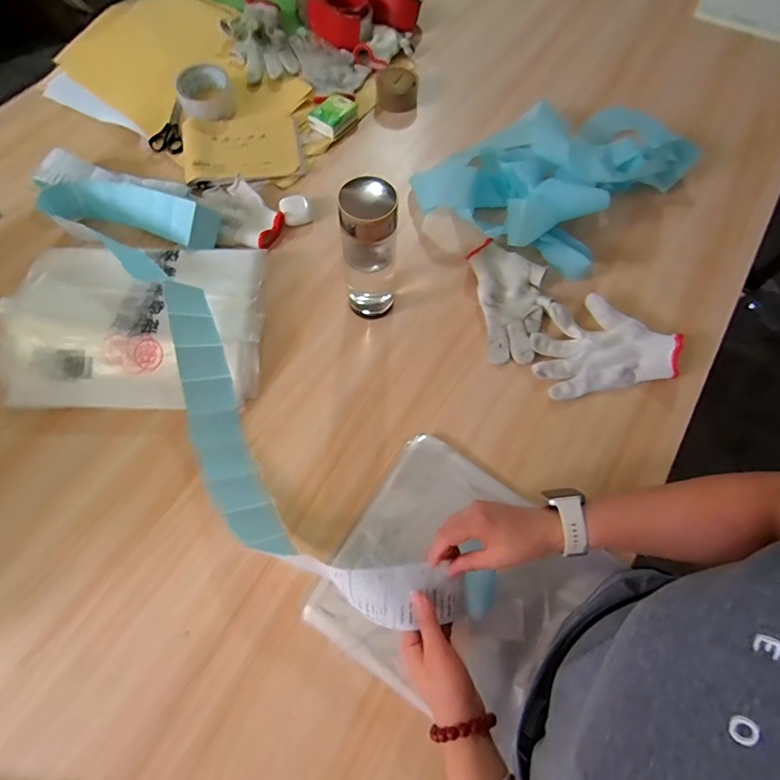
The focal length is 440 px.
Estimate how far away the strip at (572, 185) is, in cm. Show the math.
Opposite edges: (411, 185), (699, 150)
Actual size ≈ 44.9 cm
Size in pixels = sqrt((699 - 411)^2 + (185 - 150)^2) = 290 px
Depth = focal length * actual size / size in pixels = 440 * 44.9 / 290 = 68.1 cm
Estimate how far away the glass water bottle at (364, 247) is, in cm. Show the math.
Opposite edges: (367, 175), (367, 318)
Actual size ≈ 17.7 cm
Size in pixels = 318 - 175 = 143 px
Depth = focal length * actual size / size in pixels = 440 * 17.7 / 143 = 54.5 cm
